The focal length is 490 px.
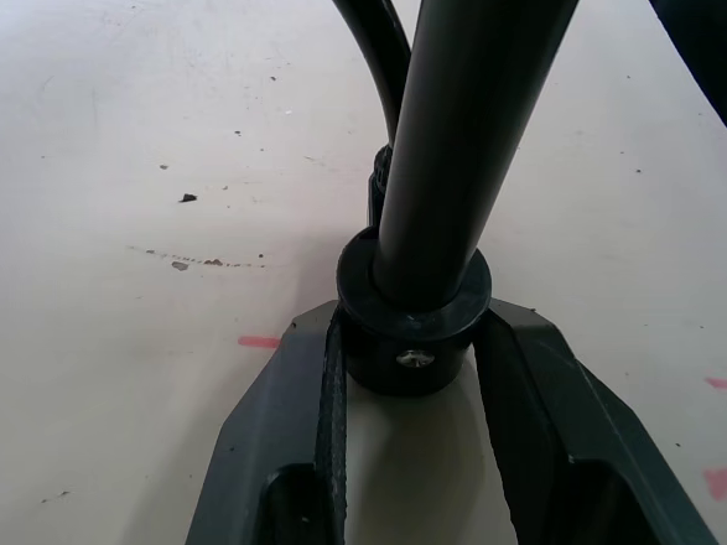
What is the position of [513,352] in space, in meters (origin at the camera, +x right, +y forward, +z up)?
(0.023, 0.075, -0.012)

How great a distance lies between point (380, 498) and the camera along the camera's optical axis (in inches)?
3.49

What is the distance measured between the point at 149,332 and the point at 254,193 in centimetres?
4.6

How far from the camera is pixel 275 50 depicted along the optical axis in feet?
0.578

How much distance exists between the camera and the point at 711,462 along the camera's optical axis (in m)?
0.097

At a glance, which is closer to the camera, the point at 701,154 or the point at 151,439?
the point at 151,439

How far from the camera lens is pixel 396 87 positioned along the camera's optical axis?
0.076 metres

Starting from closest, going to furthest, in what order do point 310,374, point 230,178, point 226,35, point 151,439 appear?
1. point 310,374
2. point 151,439
3. point 230,178
4. point 226,35

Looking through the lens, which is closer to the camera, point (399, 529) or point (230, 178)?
point (399, 529)

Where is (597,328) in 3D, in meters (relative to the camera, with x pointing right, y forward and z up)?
(0.054, 0.113, -0.013)

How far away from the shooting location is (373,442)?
95 millimetres

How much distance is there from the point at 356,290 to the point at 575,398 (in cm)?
3.8

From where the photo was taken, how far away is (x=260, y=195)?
0.435 feet

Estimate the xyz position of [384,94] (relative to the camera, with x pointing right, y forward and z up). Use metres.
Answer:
(0.003, 0.077, 0.028)

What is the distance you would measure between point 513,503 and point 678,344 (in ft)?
0.210

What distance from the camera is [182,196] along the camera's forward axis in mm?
131

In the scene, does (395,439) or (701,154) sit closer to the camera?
(395,439)

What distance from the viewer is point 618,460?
0.198 ft

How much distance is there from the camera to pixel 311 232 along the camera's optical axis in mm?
126

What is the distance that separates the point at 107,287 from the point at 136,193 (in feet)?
0.101

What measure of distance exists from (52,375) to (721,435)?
0.137 meters

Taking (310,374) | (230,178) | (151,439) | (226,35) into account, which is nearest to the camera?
(310,374)
